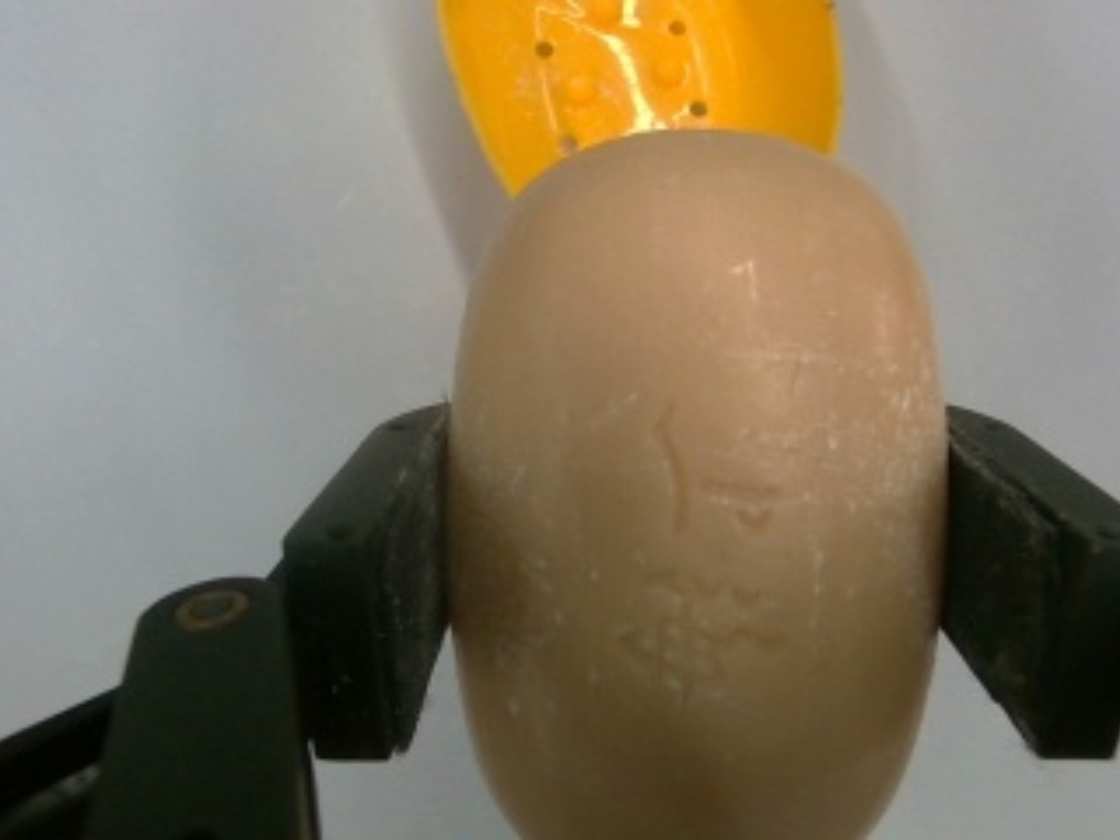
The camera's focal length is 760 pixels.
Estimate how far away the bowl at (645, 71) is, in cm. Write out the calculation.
Actual span ≈ 8.2 cm
Opposite edges: (463, 98), (841, 98)
Span in pixels = 841 − 463 = 378 px
Depth = focal length × actual span ÷ span in pixels = 760 × 8.2 ÷ 378 = 16.5 cm
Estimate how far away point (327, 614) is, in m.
0.066
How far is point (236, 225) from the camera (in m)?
0.194
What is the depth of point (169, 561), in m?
0.185
